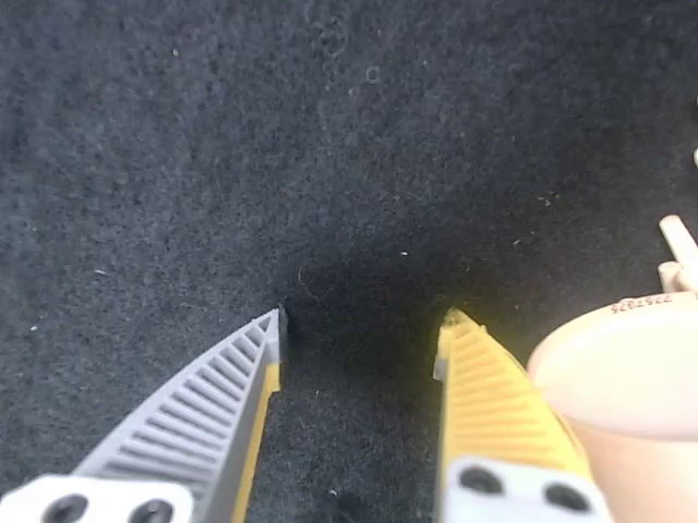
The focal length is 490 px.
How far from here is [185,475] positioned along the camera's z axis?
7.5 centimetres

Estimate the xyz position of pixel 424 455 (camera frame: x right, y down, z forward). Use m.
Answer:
(0.025, 0.058, 0.143)

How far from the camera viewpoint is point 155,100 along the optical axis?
0.358 feet

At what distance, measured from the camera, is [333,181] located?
11.6 cm

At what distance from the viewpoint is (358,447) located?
0.142 m

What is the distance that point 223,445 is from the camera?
82mm

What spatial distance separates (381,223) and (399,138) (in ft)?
0.067

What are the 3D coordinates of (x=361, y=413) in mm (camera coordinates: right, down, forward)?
(7, 44, 138)

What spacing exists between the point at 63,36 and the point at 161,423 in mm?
82

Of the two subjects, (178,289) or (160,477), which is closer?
(160,477)

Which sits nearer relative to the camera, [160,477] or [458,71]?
[160,477]

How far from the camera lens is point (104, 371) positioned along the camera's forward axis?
0.433 ft

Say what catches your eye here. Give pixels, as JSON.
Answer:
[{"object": "loose cup", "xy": [621, 375]}]

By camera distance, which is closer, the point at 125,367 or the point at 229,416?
the point at 229,416

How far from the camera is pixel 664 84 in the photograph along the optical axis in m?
0.111

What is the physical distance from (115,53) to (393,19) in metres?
0.059

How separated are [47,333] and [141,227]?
4.0cm

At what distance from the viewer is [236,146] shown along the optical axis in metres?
0.113
